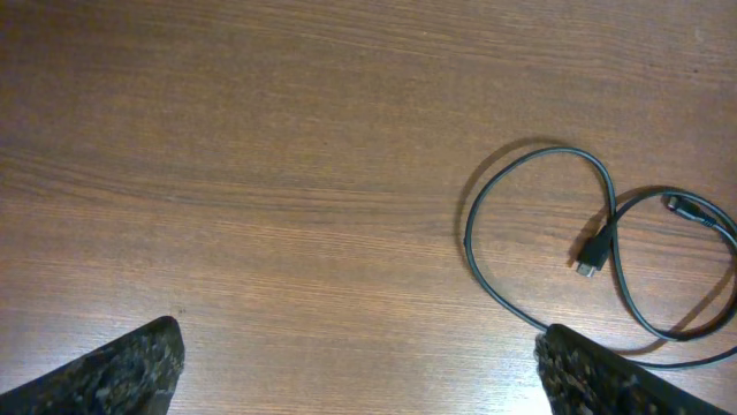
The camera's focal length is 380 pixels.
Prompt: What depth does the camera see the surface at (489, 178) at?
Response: About 14.0 inches from the camera.

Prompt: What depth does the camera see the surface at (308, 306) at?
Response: About 13.4 inches from the camera.

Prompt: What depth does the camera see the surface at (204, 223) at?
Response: About 13.4 inches from the camera.

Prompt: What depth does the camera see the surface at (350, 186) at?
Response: About 13.7 inches from the camera.

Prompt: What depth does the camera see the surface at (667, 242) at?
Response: About 14.2 inches from the camera.

